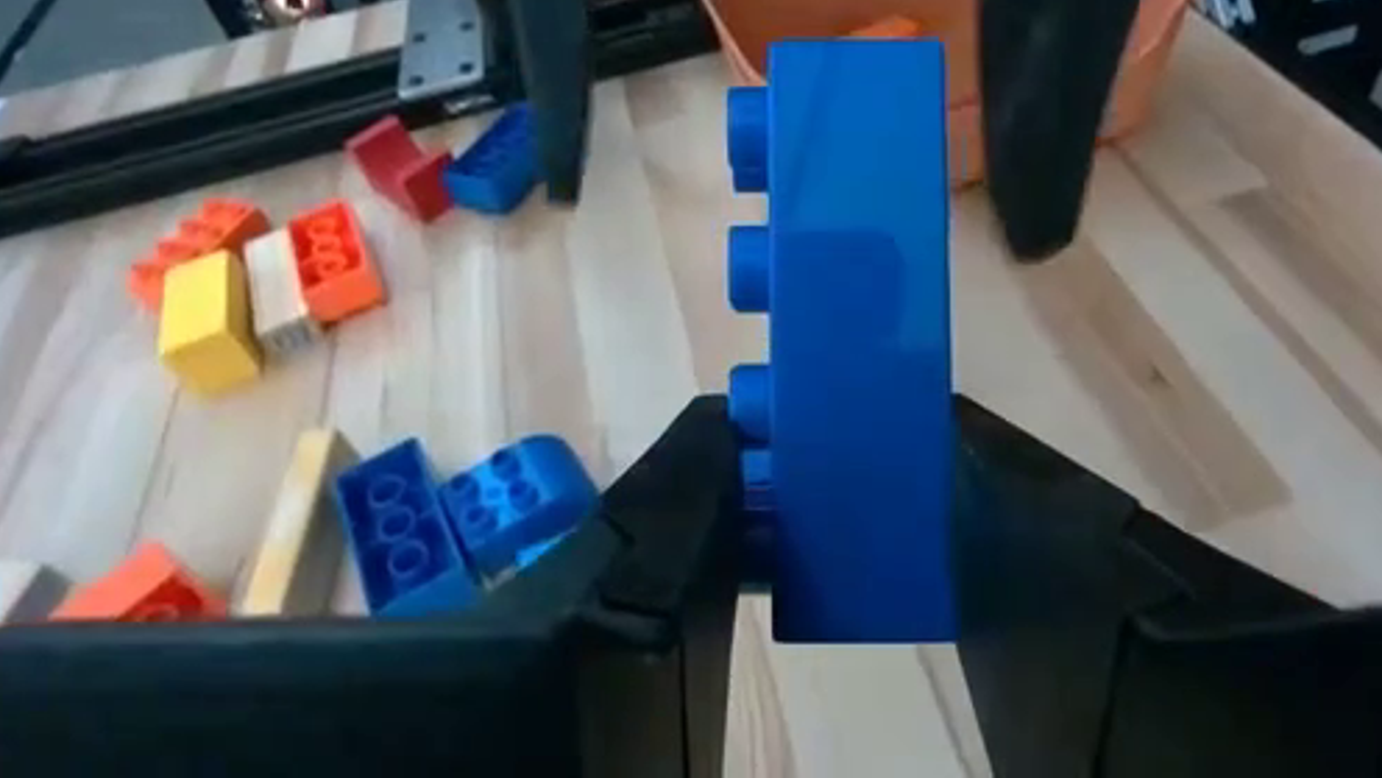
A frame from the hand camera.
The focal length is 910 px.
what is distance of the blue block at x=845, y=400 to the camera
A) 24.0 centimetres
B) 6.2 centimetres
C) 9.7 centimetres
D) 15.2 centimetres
C
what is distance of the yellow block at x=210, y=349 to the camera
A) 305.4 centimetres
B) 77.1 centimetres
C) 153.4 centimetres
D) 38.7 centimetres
D
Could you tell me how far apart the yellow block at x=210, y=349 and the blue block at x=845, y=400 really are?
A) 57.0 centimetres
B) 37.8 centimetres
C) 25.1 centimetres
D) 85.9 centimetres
B
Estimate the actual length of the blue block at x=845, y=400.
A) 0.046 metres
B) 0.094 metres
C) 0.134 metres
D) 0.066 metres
D
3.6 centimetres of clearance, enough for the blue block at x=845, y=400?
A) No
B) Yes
B
